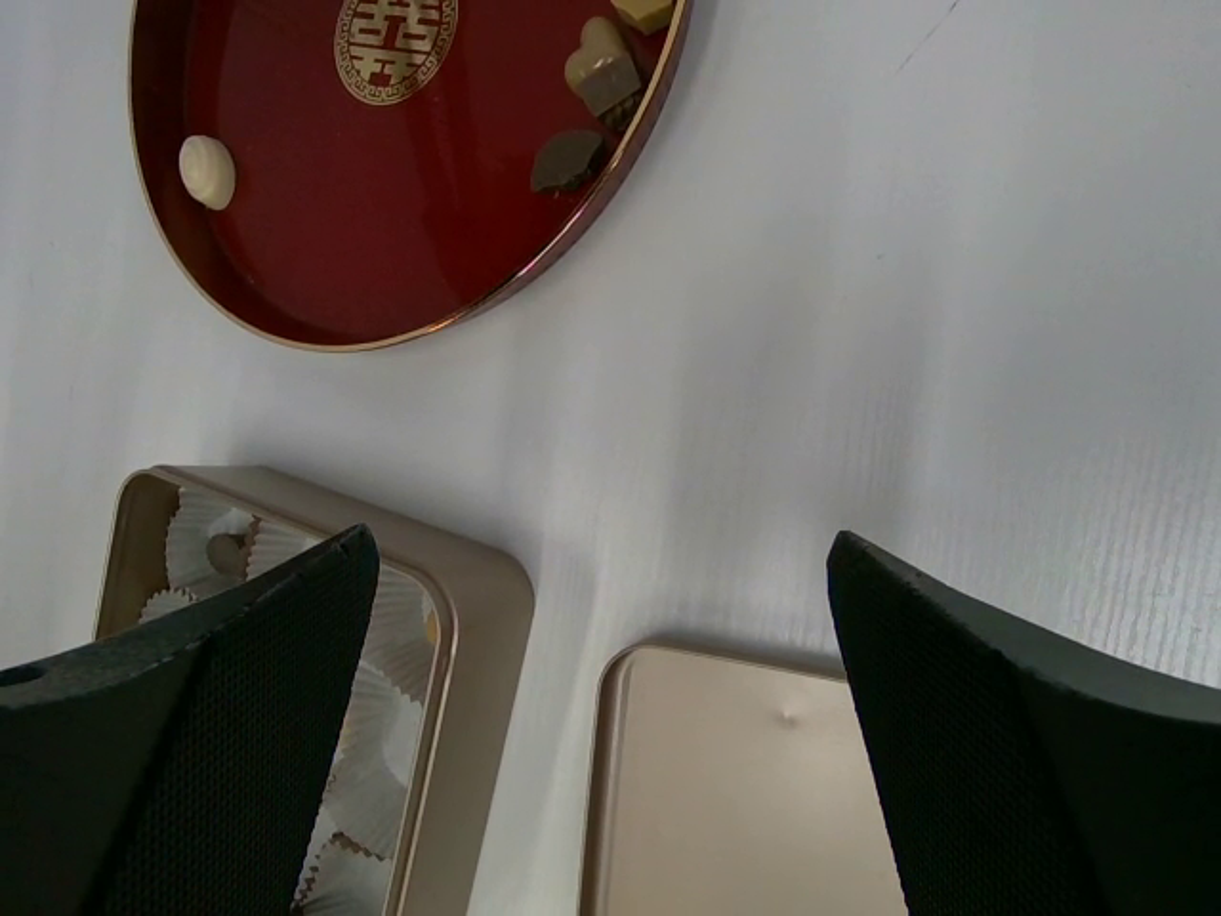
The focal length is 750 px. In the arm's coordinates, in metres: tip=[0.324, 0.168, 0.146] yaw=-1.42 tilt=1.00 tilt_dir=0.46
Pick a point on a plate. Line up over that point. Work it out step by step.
Plate: at (384, 218)
Spot straight below the gripper: (759, 527)
Error right in the image ≈ -0.167 m
Error up in the image ≈ 0.135 m
Image right, in the arm's axes = (cos(yaw), sin(yaw)) = (cos(-1.42), sin(-1.42)) = (0.150, -0.989)
Image up, in the arm's axes = (-sin(yaw), cos(yaw)) = (0.989, 0.150)
Move = error right * image right + error up * image up = -0.167 * (0.150, -0.989) + 0.135 * (0.989, 0.150) = (0.108, 0.185) m
Target = tip + move = (0.324, 0.168) + (0.108, 0.185) = (0.432, 0.353) m
Length of the move = sqrt(0.108^2 + 0.185^2) = 0.214 m
Lined up to begin with (within 0.02 m)? 0.214 >= 0.02, so no
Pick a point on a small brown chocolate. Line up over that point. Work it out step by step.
Small brown chocolate: at (569, 161)
Spot straight below the gripper: (759, 527)
Error right in the image ≈ -0.067 m
Error up in the image ≈ 0.139 m
Image right, in the arm's axes = (cos(yaw), sin(yaw)) = (cos(-1.42), sin(-1.42)) = (0.150, -0.989)
Image up, in the arm's axes = (-sin(yaw), cos(yaw)) = (0.989, 0.150)
Move = error right * image right + error up * image up = -0.067 * (0.150, -0.989) + 0.139 * (0.989, 0.150) = (0.127, 0.087) m
Target = tip + move = (0.324, 0.168) + (0.127, 0.087) = (0.451, 0.255) m
Length of the move = sqrt(0.127^2 + 0.087^2) = 0.154 m
Lined up to begin with (within 0.02 m)? 0.154 >= 0.02, so no
